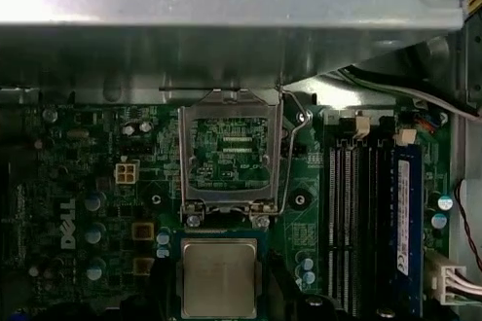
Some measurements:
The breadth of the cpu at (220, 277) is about 1.1 inches.
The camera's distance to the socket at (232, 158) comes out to 8.0 inches.
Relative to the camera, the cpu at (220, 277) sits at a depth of 6.0 inches.
